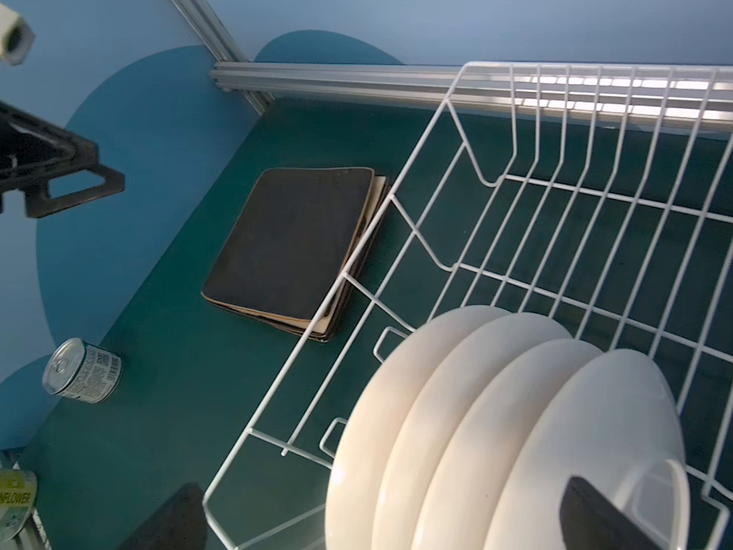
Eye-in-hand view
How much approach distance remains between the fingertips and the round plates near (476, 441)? Around 6 cm.
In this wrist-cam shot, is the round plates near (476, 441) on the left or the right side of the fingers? Right.
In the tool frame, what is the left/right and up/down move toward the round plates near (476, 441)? Right: 5 cm, then down: 5 cm.
